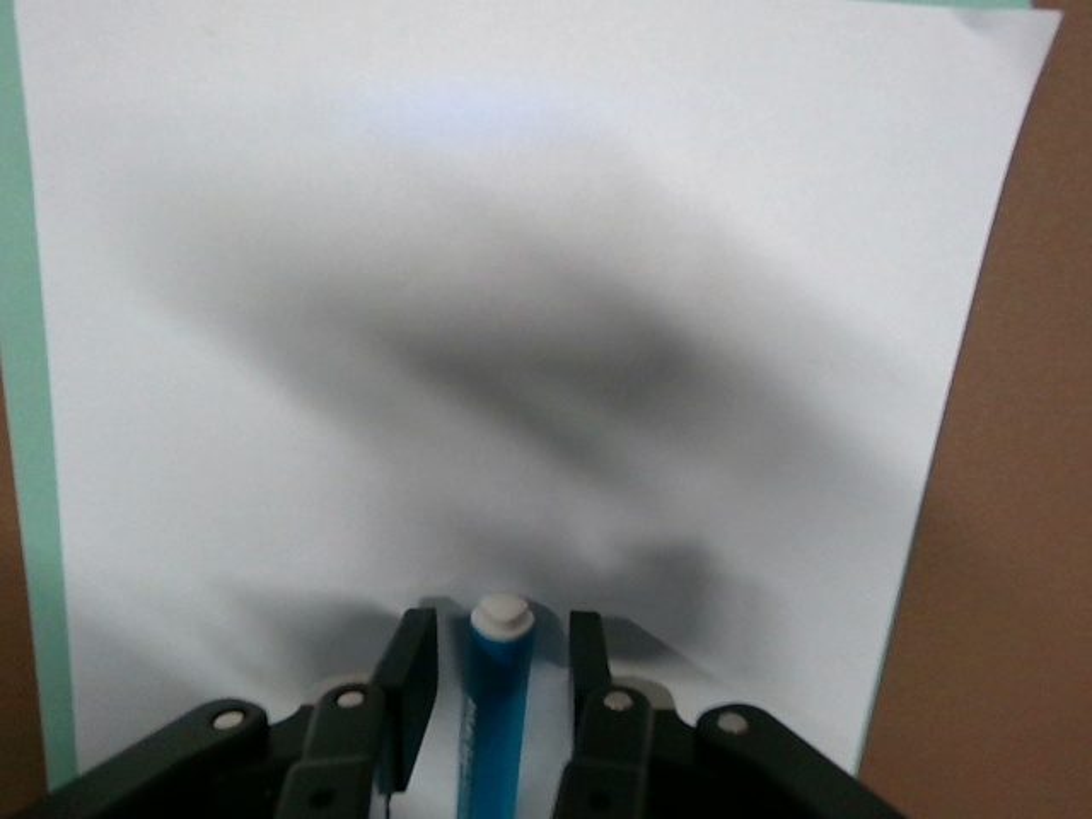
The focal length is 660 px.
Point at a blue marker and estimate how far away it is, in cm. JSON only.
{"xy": [502, 621], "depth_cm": 15.4}
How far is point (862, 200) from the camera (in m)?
0.140
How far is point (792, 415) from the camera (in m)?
0.151
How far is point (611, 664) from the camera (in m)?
0.168
